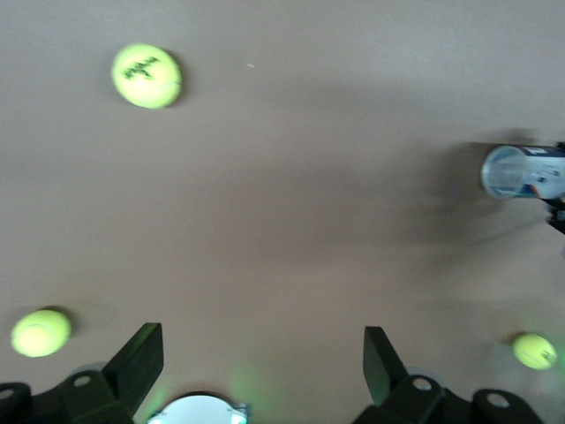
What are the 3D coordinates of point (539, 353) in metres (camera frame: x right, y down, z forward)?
(0.513, 0.278, 0.684)

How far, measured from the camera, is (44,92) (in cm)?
41.6

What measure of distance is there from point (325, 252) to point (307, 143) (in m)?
0.19

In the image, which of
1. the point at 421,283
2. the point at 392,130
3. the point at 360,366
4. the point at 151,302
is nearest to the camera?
the point at 392,130

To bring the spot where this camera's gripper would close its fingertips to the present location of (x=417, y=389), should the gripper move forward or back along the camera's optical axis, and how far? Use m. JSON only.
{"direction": "back", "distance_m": 0.061}

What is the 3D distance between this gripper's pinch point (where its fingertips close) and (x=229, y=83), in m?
0.37

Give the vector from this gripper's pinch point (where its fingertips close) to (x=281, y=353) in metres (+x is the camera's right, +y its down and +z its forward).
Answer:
(0.002, 0.202, 0.489)

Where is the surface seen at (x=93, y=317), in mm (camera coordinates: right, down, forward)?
(-318, 168, 561)

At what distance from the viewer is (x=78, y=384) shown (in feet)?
0.34

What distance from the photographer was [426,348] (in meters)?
0.71

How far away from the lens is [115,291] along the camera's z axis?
54.7 centimetres

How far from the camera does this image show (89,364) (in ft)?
1.98

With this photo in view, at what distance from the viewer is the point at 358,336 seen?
664mm

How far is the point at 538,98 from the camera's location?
51.1cm

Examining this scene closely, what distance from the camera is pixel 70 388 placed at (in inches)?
4.01

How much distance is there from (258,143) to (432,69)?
26.2 centimetres

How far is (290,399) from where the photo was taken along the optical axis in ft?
2.34

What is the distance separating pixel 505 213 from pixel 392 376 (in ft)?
1.95

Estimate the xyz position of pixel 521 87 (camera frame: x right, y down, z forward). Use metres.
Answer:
(0.348, -0.190, 0.500)

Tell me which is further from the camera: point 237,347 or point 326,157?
point 237,347

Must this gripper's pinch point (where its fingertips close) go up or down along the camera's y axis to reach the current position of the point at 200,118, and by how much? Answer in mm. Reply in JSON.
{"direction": "up", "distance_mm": 191}

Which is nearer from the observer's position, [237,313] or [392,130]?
[392,130]

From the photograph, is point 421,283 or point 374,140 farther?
point 421,283

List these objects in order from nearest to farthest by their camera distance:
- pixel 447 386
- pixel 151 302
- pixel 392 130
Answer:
pixel 392 130 < pixel 151 302 < pixel 447 386

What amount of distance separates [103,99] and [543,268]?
80.8cm

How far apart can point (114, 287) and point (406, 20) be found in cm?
57.5

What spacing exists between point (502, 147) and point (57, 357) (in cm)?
80.9
